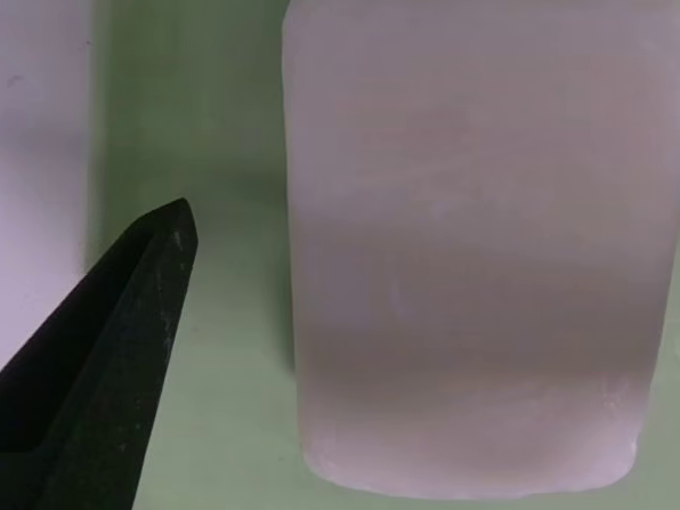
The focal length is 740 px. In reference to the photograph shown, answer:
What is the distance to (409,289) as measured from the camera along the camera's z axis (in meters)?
0.112

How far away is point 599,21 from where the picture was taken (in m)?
0.095

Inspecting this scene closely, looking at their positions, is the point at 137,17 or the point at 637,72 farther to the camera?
the point at 137,17

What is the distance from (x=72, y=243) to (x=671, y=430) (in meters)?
0.128

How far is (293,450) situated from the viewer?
160mm

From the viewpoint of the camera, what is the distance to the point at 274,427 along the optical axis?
15.8 centimetres

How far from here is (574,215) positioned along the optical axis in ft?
0.347

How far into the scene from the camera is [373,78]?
3.96 inches

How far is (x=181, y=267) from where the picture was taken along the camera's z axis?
122mm

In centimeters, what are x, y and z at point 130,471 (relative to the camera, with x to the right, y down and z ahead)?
(-2.6, 2.8, 9.7)

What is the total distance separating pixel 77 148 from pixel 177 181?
19 millimetres

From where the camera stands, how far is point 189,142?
0.136m

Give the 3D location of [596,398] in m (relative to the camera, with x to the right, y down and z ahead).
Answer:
(0.042, 0.024, 0.117)

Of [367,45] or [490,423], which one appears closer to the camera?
[367,45]

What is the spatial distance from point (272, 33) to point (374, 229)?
0.139 ft

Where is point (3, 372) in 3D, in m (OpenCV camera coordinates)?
(-0.038, 0.013, 0.088)

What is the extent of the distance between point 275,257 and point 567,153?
0.205ft

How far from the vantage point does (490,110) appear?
3.96 inches

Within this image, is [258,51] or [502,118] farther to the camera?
[258,51]
